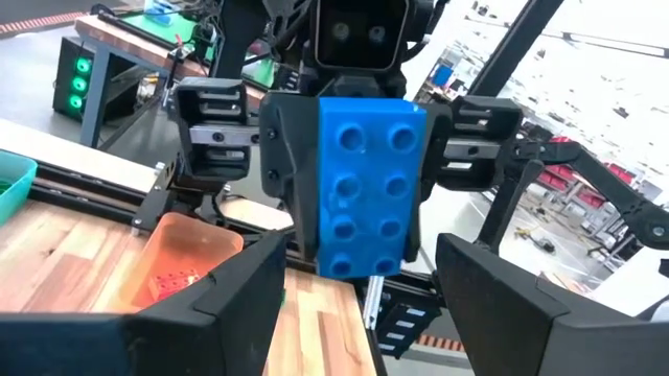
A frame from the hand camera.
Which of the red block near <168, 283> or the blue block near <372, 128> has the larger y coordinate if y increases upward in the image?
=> the blue block
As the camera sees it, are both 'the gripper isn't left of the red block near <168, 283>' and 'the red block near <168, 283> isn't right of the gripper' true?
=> yes
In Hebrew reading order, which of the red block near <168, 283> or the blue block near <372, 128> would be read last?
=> the red block
